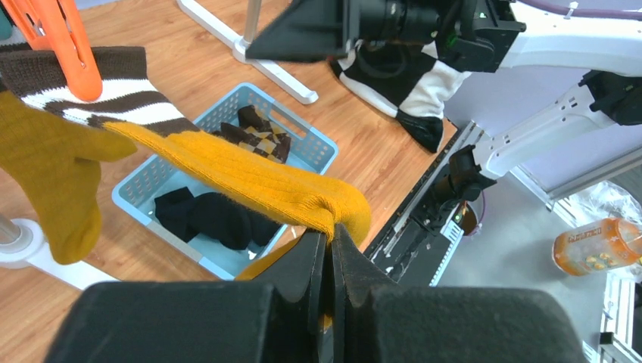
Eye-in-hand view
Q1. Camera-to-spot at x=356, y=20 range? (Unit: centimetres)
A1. I'd say 29.5 cm.

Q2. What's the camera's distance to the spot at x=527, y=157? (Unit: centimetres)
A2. 54.2 cm or so.

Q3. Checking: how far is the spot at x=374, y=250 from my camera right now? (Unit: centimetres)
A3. Looks like 60.9 cm.

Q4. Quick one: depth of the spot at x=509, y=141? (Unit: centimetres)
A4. That's 54.6 cm.

